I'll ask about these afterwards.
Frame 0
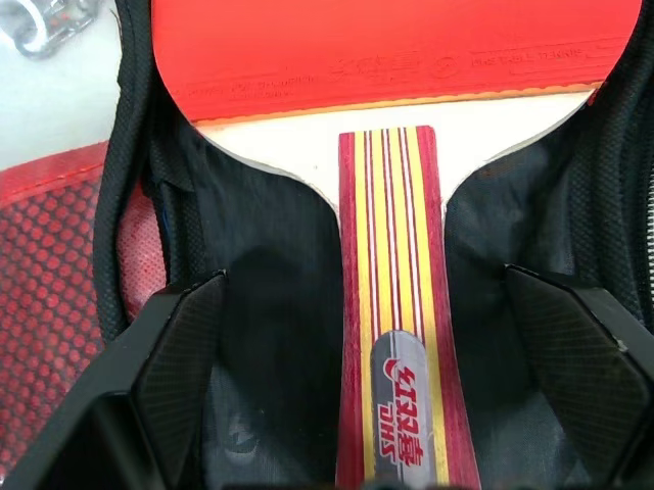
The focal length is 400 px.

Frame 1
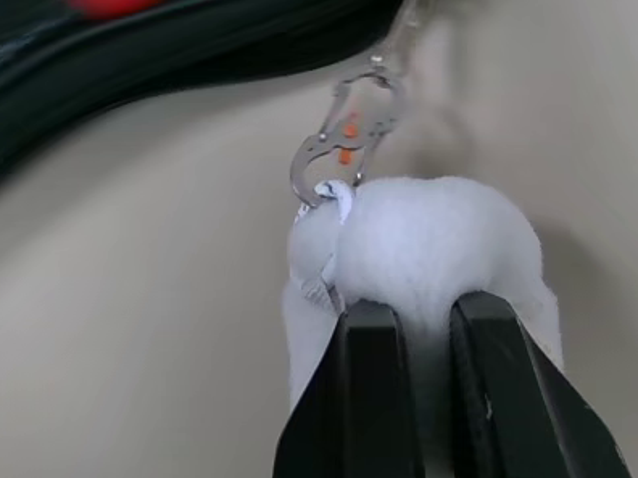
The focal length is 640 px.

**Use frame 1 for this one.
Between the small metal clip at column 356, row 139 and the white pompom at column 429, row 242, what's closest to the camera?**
The white pompom.

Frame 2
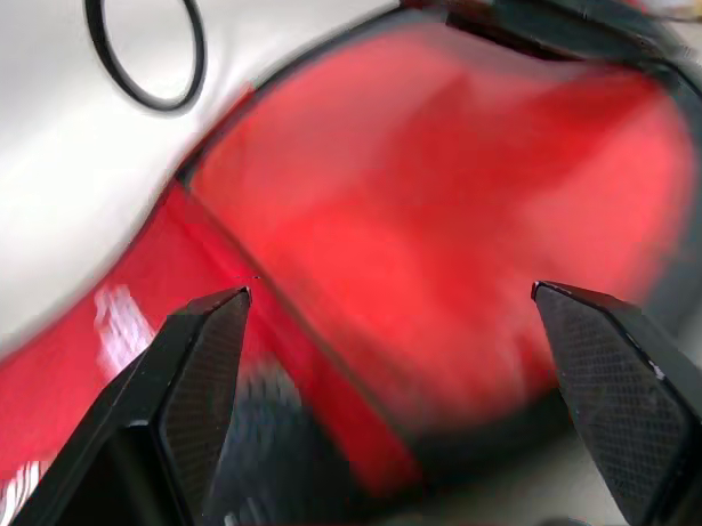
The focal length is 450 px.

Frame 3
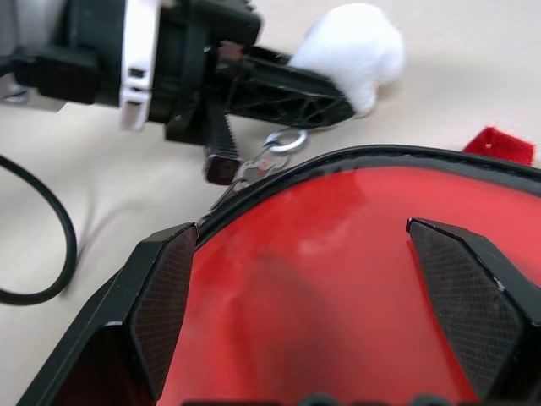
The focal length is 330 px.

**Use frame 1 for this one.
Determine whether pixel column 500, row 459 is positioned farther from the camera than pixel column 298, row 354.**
No.

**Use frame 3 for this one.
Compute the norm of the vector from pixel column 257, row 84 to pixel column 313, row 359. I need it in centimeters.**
10.7 centimeters.

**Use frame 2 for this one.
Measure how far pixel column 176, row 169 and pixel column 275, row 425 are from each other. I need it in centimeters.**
11.5 centimeters.

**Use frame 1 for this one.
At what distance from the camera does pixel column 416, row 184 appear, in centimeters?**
9.6 centimeters.

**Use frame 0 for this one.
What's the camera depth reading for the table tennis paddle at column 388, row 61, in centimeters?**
11.1 centimeters.

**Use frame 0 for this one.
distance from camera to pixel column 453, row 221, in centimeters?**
11.0 centimeters.

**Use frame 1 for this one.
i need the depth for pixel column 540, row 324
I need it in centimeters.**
9.9 centimeters.

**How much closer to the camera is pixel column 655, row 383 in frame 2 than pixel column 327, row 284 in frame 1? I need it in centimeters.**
3.4 centimeters.

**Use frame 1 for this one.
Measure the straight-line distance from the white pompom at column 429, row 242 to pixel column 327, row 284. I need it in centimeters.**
1.9 centimeters.

